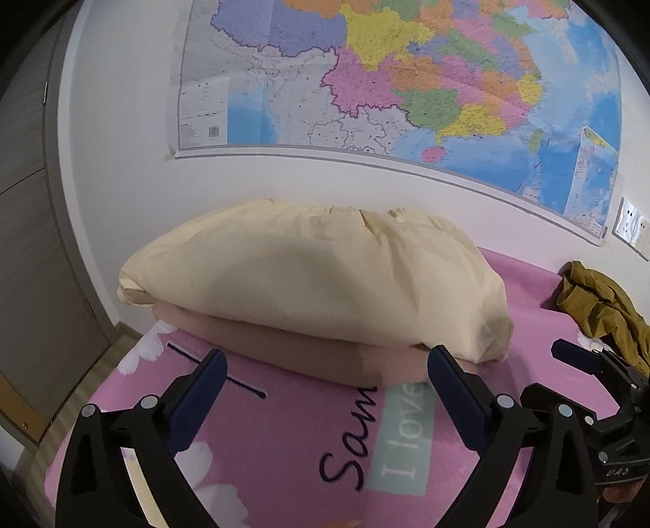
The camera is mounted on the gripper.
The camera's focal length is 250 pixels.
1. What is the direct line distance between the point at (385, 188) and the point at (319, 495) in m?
0.399
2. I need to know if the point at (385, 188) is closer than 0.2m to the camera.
nope
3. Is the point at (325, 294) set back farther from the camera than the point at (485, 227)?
nope
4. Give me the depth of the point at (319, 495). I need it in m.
0.133
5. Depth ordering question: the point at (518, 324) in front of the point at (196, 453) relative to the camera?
nope
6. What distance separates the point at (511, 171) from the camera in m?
0.288
